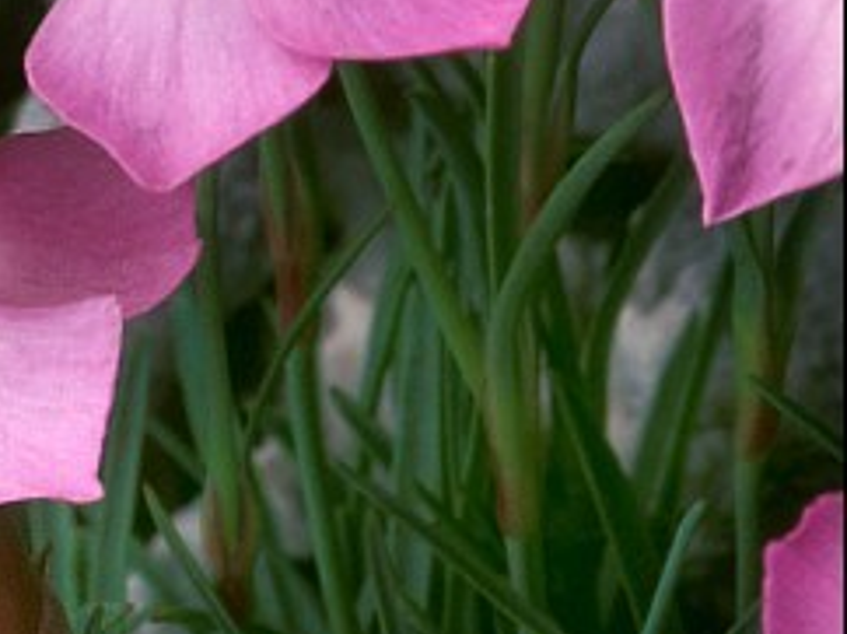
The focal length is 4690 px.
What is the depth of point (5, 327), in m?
0.167
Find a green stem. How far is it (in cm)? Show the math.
Position in the image: (414, 229)
Edges: (348, 68), (481, 401)
Apparent size = sqrt((481 - 348)^2 + (401 - 68)^2) = 359 px
Real size ≈ 1.5 cm
Distance = focal length * real size / apparent size = 4690 * 1.5 / 359 = 19.6 cm
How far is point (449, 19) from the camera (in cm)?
16.2
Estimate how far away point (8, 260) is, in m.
0.171
